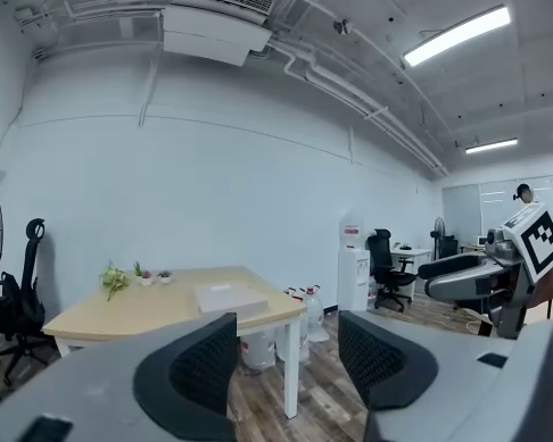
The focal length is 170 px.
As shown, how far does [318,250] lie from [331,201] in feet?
2.144

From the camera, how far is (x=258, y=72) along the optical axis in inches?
70.49

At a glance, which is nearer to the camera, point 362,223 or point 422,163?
point 362,223

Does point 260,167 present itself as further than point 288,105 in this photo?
No

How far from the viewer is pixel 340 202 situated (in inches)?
86.12

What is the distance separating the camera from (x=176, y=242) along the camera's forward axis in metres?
1.345

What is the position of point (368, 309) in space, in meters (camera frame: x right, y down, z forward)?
(1.217, 1.188, 1.950)

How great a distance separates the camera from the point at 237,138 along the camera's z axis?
1637 millimetres

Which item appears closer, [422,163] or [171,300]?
[171,300]

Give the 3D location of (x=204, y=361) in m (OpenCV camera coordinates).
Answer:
(-0.032, 0.060, 0.058)

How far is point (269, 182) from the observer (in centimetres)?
175.4

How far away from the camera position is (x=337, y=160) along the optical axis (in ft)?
7.281

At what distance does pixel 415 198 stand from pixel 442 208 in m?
1.591

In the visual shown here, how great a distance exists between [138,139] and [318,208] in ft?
6.461

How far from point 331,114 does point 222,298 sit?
2.718m

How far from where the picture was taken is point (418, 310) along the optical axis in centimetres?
170.4

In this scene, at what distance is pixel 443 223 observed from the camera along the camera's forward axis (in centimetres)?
329.9
